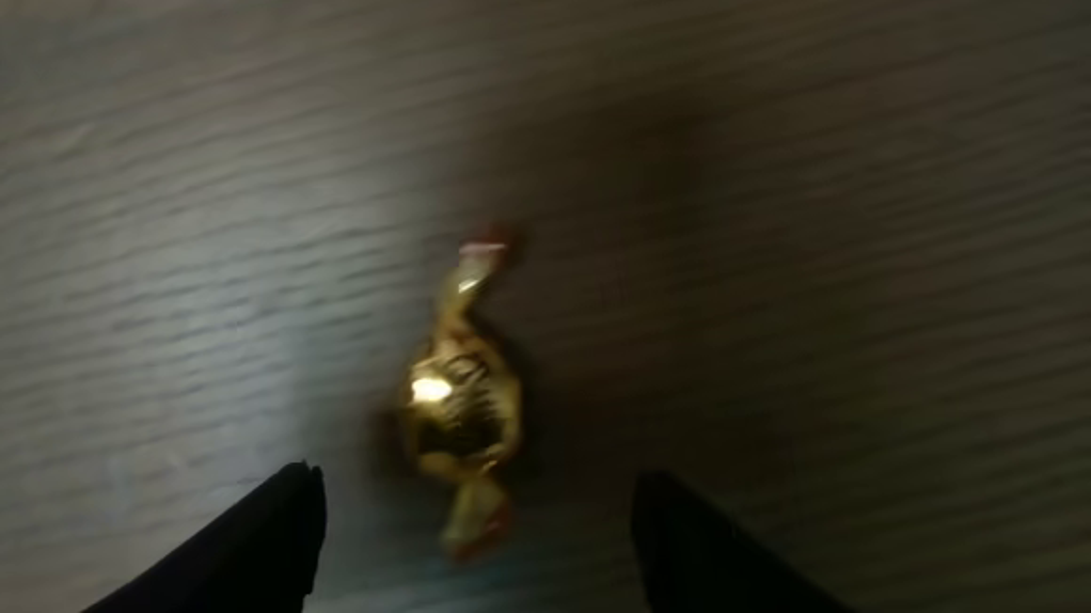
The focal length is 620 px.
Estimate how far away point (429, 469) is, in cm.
10.7
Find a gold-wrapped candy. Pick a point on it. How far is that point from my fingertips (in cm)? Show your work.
Where the fingertips would meet: at (487, 469), depth ≈ 9.9 cm
Gold-wrapped candy: at (461, 405), depth ≈ 10.5 cm
Ahead = object depth − fingertip depth = 10.5 − 9.9 = 0.6 cm
Right of the fingertips ≈ -0.4 cm
Down from the fingertips ≈ -0.9 cm
Total distance = √(ahead² + right² + down²) = √(0.6² + (-0.4)² + (-0.9)²) = 1.2 cm
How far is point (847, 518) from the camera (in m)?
0.120
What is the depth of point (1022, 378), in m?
0.120
